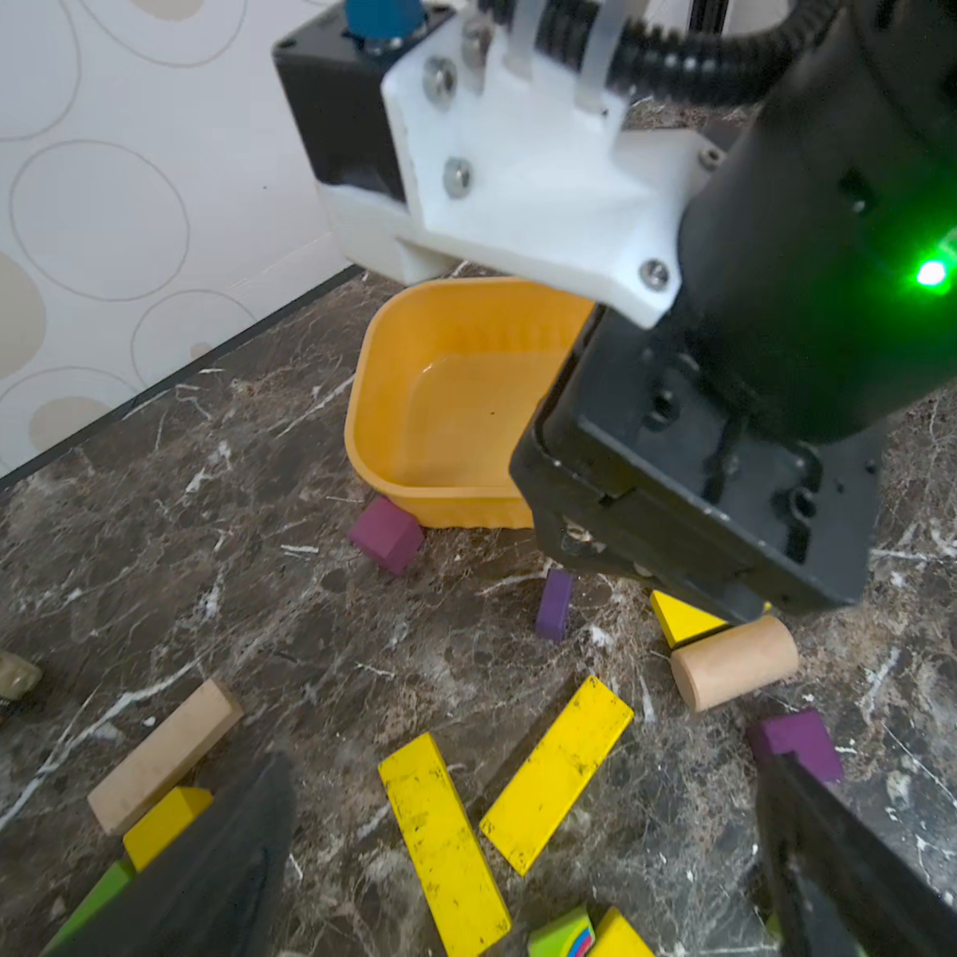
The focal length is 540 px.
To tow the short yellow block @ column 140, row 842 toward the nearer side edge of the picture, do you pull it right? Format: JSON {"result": "no"}
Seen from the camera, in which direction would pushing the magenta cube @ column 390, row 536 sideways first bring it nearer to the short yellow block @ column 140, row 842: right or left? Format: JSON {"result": "left"}
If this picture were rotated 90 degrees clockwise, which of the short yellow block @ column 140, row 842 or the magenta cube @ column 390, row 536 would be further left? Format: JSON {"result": "the short yellow block"}
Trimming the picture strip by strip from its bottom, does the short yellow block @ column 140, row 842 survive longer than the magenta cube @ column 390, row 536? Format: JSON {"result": "no"}
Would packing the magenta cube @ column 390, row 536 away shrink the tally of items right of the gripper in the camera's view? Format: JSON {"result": "no"}
